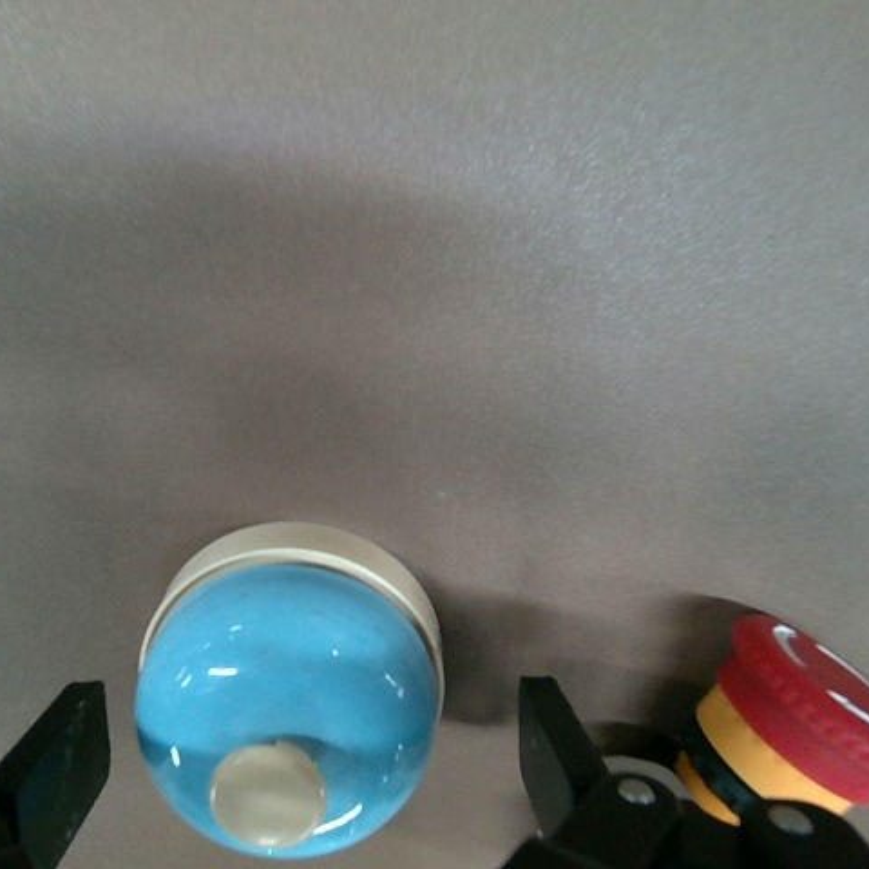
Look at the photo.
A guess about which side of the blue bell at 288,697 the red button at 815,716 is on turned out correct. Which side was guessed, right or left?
Right
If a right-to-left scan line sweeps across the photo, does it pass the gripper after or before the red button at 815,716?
After
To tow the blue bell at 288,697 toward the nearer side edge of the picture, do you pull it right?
No
